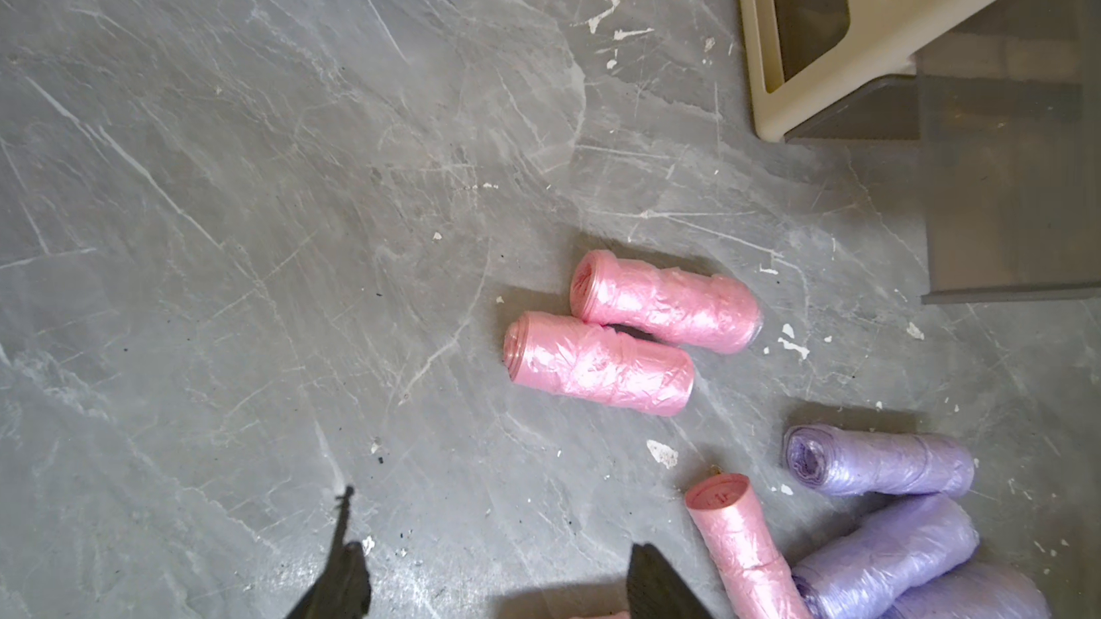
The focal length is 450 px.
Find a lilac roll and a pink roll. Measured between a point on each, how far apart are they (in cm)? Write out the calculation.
Lilac roll: at (919, 537), depth ≈ 25.8 cm
Pink roll: at (562, 355), depth ≈ 22.9 cm
Difference in the image plane ≈ 23.5 cm
Depth difference = 25.8 − 22.9 = 2.9 cm
Distance = √(difference in the image plane² + depth difference²) = √(23.5² + 2.9²) = 23.7 cm
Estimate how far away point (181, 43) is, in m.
0.242
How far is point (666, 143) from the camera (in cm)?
28.8
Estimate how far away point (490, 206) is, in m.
0.264
